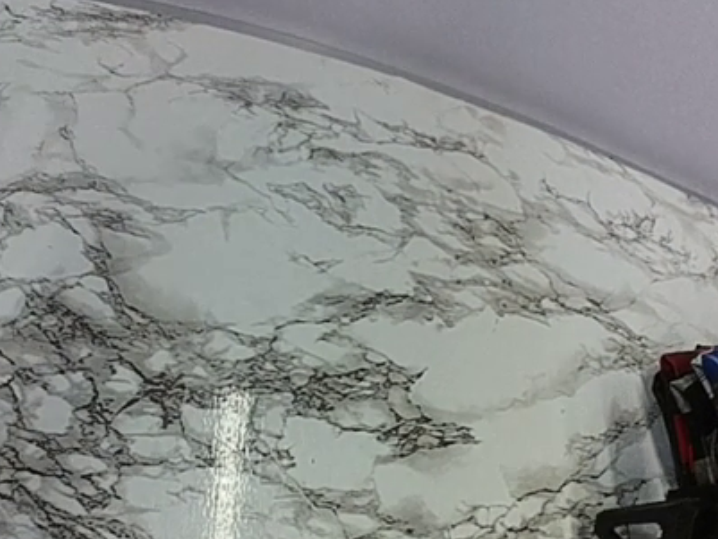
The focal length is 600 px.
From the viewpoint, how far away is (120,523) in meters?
0.272

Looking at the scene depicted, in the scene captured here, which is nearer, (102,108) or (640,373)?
(102,108)

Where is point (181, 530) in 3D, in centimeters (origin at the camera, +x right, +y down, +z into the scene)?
(-9.3, 13.2, 28.2)

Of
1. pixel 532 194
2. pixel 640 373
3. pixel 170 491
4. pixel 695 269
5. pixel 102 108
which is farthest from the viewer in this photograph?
pixel 695 269

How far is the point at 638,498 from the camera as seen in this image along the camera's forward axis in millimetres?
391

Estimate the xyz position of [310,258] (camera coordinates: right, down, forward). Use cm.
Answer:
(-3.2, -0.7, 39.5)

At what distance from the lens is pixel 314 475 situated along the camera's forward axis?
322 millimetres

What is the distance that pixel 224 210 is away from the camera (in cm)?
38.9

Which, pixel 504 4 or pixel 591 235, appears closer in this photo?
pixel 504 4

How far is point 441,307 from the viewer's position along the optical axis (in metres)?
0.414

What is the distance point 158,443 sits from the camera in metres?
0.301

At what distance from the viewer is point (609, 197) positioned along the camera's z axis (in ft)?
1.832

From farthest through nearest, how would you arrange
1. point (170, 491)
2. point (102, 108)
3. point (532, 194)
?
point (532, 194), point (102, 108), point (170, 491)

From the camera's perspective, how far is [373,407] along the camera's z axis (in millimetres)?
357

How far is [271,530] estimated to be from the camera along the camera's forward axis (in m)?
0.298

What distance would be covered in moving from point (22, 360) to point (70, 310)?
0.041 meters

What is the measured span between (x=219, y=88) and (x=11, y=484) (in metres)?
0.312

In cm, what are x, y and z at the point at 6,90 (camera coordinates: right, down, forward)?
(-25.4, -13.2, 37.4)

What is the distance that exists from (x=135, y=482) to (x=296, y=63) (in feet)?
1.155

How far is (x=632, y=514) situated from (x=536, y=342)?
151 mm

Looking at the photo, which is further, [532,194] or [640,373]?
[532,194]

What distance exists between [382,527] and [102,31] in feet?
1.369

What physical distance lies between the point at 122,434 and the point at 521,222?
34.7cm
